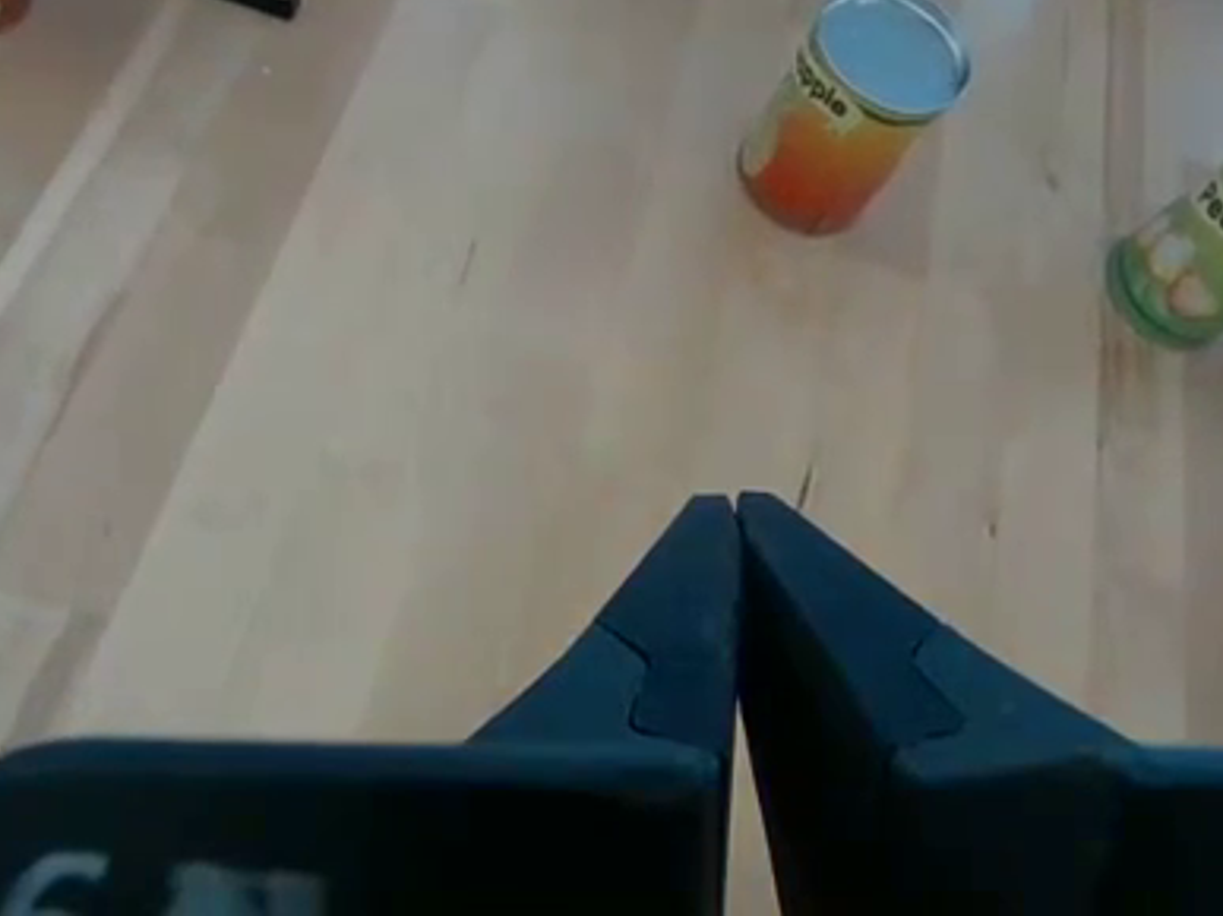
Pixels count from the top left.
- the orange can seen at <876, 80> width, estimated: 5.9 centimetres
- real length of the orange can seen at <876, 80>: 11.2 centimetres
